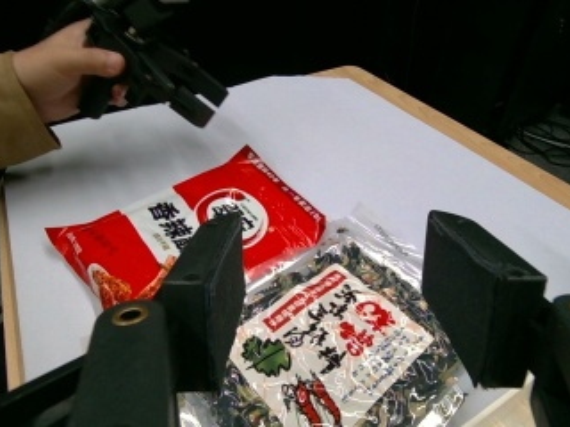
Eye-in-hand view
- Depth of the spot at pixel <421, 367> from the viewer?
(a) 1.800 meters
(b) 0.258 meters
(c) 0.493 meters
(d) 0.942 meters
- b
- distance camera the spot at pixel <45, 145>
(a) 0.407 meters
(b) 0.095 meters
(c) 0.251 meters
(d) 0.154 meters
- a
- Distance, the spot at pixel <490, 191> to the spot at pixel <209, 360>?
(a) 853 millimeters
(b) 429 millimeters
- b
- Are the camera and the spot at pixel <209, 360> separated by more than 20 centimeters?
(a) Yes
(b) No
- b
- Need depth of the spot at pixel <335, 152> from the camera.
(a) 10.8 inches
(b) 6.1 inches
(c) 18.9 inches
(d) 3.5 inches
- c
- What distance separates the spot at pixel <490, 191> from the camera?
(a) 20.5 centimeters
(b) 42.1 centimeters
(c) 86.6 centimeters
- b
